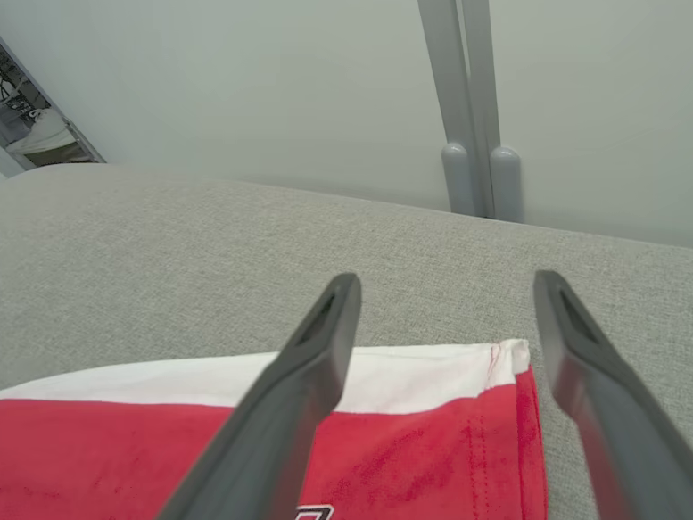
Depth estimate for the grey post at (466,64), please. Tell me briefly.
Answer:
Looks like 48.1 cm.
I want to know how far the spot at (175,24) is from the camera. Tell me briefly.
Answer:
Around 69.8 cm.
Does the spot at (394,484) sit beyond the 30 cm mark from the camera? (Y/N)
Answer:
N
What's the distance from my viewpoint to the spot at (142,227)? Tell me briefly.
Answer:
Approximately 40.0 cm.
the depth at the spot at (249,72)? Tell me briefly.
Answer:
69.0 cm or so.
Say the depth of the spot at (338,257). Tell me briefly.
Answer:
The camera is 30.2 cm from the spot at (338,257).
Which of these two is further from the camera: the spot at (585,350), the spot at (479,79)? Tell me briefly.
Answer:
The spot at (479,79) lies farther out.
